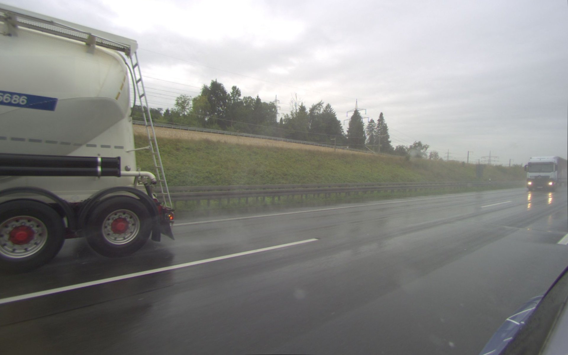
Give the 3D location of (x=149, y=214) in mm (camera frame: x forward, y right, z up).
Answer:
(5539, -2469, -730)

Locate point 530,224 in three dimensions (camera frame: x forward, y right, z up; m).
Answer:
(8.95, 7.63, -1.48)

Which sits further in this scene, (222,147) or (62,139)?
(222,147)

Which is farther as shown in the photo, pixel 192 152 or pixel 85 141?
pixel 192 152

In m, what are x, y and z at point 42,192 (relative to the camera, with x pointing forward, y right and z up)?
(4.73, -3.82, -0.28)

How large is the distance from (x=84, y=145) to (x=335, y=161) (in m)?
24.6

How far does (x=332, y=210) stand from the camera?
438 inches

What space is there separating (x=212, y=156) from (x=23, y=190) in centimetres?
1471

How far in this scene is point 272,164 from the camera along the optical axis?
2134 centimetres

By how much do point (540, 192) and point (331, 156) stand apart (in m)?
25.6

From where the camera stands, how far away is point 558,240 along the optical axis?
663 centimetres

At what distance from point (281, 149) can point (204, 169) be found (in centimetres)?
1000

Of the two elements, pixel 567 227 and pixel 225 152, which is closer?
pixel 567 227

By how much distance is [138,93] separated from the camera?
5.32 metres

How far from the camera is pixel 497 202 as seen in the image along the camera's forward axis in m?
15.8

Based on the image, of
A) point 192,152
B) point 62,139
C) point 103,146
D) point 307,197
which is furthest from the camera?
point 192,152

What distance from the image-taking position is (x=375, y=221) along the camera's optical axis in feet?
29.3

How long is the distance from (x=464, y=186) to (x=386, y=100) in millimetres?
36972

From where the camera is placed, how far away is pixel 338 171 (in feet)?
82.7

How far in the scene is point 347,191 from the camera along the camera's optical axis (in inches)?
736

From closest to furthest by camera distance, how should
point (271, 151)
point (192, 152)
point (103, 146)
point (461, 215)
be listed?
point (103, 146) < point (461, 215) < point (192, 152) < point (271, 151)

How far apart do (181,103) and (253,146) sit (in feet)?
59.9

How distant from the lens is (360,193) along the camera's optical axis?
20.0m
